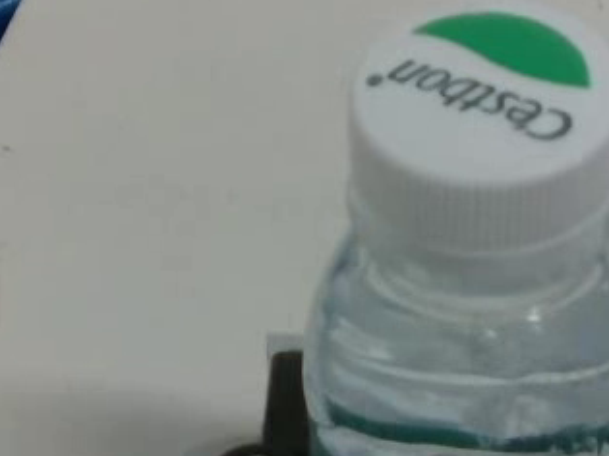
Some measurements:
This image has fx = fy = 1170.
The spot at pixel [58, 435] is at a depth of 32 centimetres.
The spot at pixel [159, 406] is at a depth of 32 centimetres.
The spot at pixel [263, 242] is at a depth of 36 centimetres.
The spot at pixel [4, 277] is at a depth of 35 centimetres.
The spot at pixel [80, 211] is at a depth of 36 centimetres.
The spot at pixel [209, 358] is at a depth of 33 centimetres.
